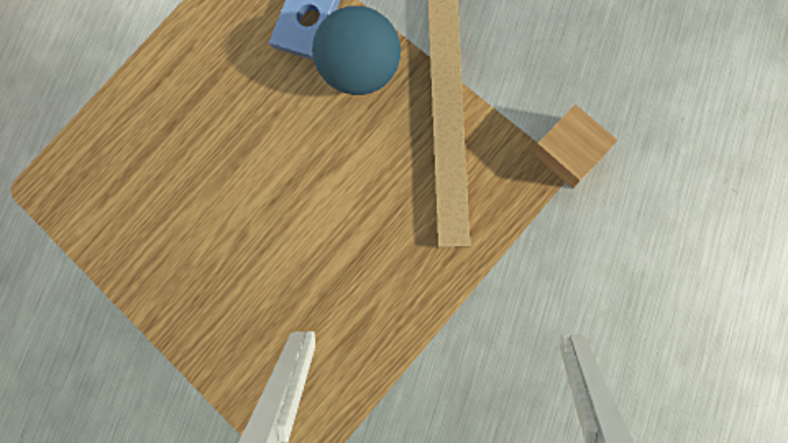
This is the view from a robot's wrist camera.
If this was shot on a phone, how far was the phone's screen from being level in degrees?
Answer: 11°.
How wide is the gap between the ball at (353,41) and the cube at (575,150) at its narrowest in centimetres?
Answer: 12.0cm.
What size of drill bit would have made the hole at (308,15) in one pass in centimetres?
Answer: 2.0cm.
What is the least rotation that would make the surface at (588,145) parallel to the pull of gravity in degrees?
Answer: 90°.
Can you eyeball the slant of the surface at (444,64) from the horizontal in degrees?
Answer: 0°.
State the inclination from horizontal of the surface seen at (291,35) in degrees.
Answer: 0°.
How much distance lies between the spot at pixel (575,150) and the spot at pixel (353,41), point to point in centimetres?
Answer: 17.3cm.
